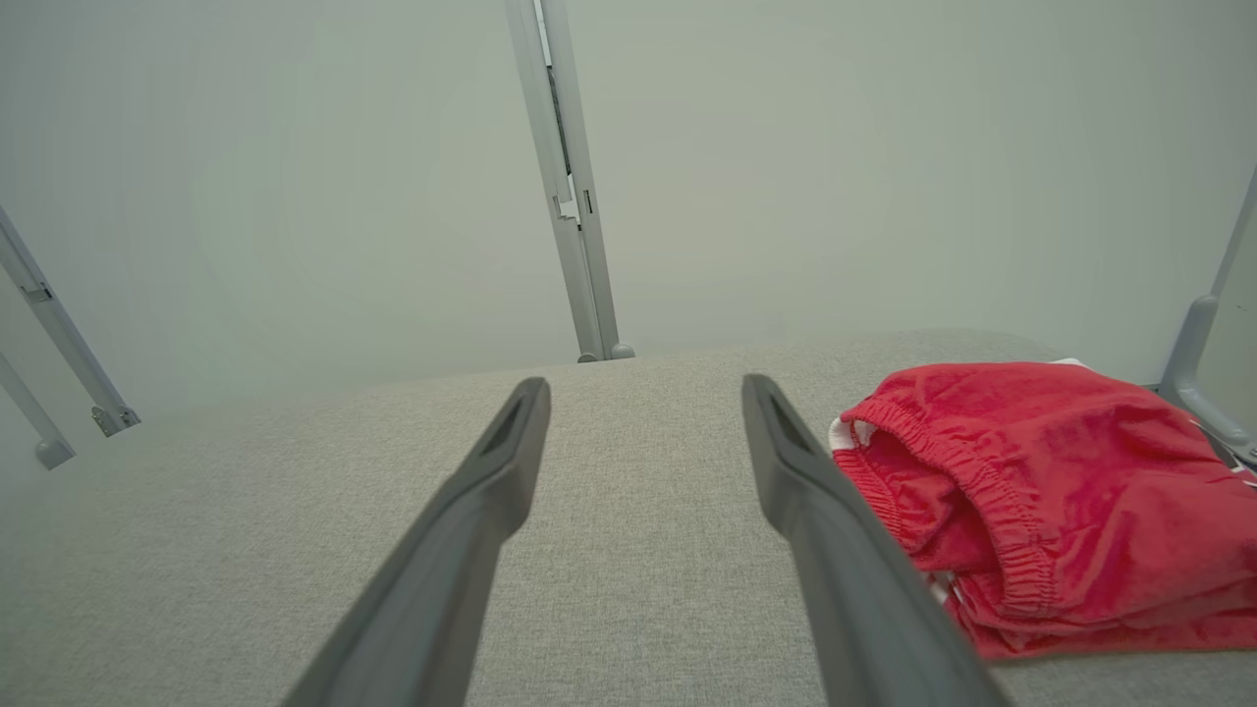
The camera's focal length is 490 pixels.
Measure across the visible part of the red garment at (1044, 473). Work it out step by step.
Physical span ≈ 13.3 cm
Opposite edges: (1042, 364), (1049, 651)
Apparent span = √((1049 − 1042)² + (651 − 364)²) = 287 px
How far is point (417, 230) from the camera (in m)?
0.763
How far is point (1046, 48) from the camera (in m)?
0.594
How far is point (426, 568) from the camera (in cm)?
6.7
